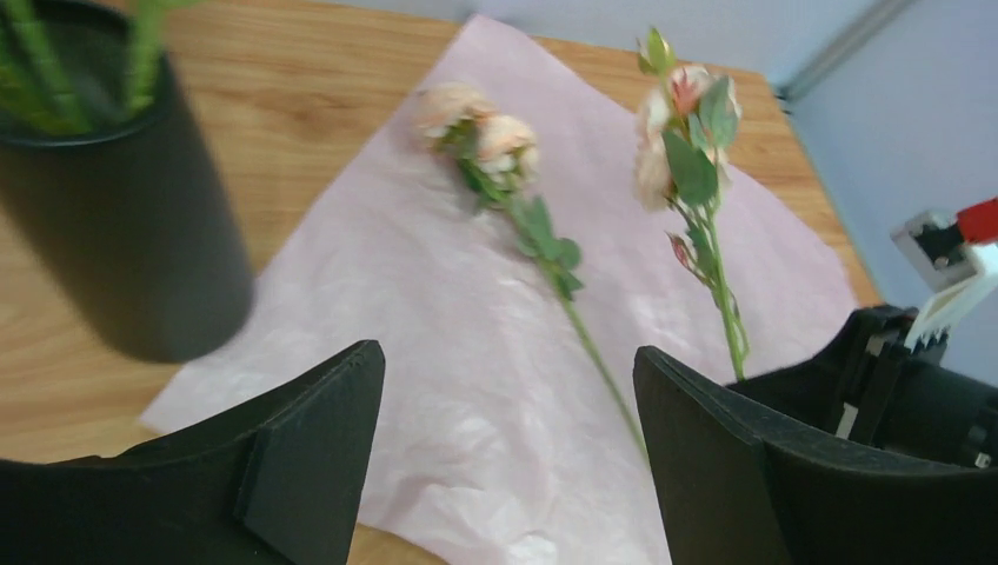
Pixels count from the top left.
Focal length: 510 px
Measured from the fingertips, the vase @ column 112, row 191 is 16.4 centimeters away.
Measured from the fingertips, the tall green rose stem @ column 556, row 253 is 32.6 centimeters away.
